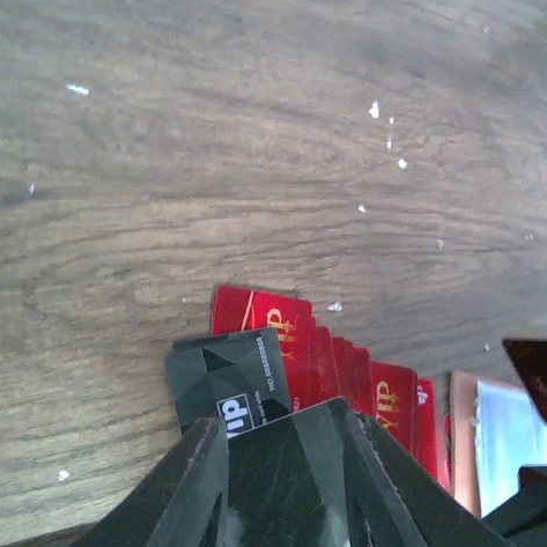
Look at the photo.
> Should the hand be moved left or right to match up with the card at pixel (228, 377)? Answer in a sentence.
With respect to the fingers, the card at pixel (228, 377) is located on the left.
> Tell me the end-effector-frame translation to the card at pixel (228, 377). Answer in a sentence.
In the tool frame, the offset from the fingertips to the card at pixel (228, 377) is 1.1 inches to the left, 2.6 inches down and 4.3 inches forward.
